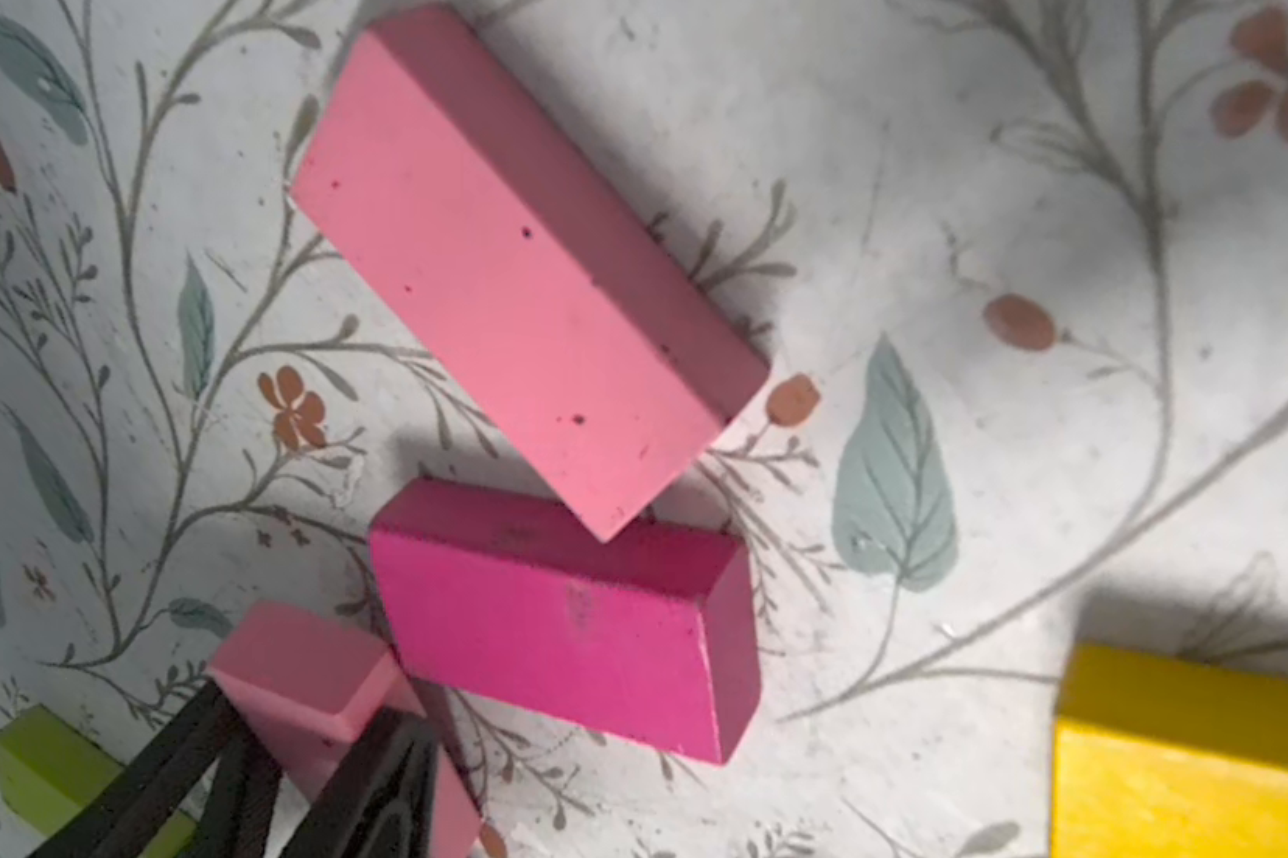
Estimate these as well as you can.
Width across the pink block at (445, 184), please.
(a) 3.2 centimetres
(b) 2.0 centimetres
a
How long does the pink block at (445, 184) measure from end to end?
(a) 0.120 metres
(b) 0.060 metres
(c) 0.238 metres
b
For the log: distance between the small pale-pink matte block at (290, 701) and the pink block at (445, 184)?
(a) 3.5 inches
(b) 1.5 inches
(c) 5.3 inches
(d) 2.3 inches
a
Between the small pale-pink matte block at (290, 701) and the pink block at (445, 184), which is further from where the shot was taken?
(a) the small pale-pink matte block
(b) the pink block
a
